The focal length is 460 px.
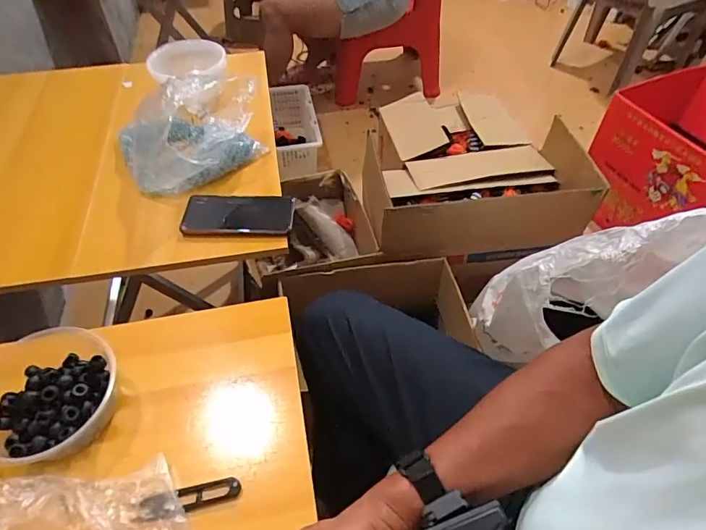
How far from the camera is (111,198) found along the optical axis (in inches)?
28.98

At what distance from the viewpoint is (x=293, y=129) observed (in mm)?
1679

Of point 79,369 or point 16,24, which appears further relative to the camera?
point 16,24

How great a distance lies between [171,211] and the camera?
0.710 m

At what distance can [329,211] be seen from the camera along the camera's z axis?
116.5 centimetres

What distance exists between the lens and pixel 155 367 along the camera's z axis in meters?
0.544

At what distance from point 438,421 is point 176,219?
47.3 cm

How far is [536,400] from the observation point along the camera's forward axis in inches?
14.94

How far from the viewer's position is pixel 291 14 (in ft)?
4.932

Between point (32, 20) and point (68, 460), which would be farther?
point (32, 20)

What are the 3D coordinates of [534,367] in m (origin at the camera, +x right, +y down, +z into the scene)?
(0.158, 0.089, 0.402)

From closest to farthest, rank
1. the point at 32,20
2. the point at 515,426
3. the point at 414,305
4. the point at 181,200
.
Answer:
the point at 515,426, the point at 181,200, the point at 414,305, the point at 32,20

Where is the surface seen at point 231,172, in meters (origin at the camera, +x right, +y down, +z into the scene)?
(-0.201, -0.152, 0.760)

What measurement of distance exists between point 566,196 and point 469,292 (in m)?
0.305

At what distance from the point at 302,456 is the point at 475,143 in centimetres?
107.4

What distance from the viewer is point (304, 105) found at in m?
1.629

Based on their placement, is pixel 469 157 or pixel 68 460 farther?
pixel 469 157

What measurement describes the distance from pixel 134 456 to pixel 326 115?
56.69 inches

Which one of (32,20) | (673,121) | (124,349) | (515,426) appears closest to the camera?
(515,426)

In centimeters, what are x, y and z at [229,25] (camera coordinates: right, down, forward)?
(-51.2, -99.2, 191.3)

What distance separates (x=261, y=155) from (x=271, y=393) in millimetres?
437

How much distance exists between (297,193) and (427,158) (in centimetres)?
34.6

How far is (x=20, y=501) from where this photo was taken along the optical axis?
438 millimetres
